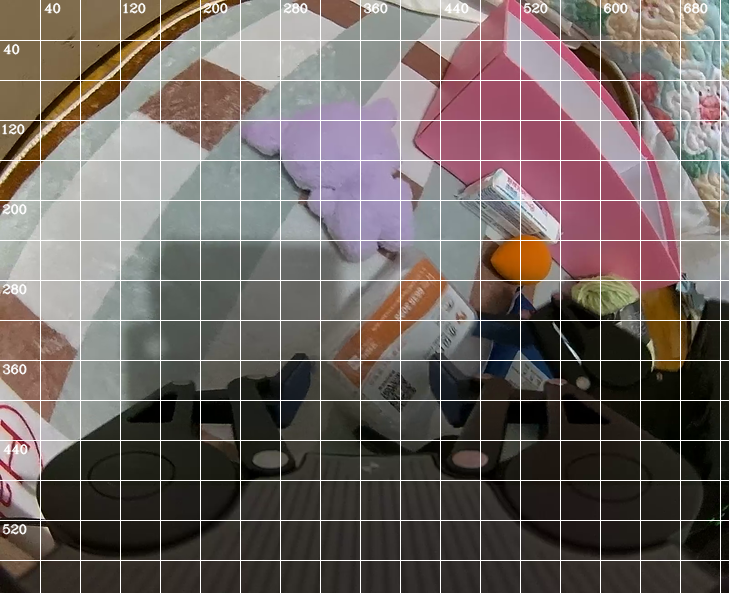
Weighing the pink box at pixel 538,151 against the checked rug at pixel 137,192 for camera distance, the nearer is the checked rug.
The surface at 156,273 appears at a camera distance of fifteen centimetres.
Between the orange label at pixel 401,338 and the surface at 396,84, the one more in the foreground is the orange label at pixel 401,338.
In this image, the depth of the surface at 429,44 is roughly thirty-two centimetres.
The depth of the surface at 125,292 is fourteen centimetres.
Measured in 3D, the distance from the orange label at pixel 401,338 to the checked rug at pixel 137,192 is sixteen centimetres.
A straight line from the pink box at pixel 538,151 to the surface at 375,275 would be fourteen centimetres long.
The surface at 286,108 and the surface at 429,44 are twenty-three centimetres apart.
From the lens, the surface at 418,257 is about eighteen centimetres away.
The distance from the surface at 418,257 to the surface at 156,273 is fourteen centimetres.
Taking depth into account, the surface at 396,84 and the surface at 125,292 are twenty-six centimetres apart.
